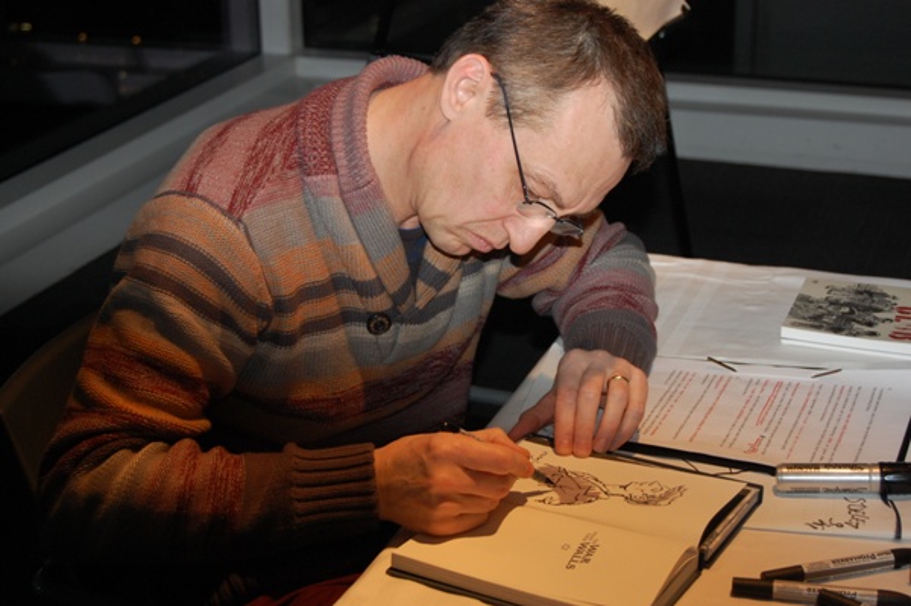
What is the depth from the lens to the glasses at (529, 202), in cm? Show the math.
Edges: (493, 76), (581, 237)
True span parallel to the image plane: about 15.4 cm
Span in the image = sqrt((581 - 493)^2 + (237 - 76)^2) = 183 px
Focal length: about 1740 px
Depth = focal length * true span / span in the image = 1740 * 15.4 / 183 = 146.4 cm
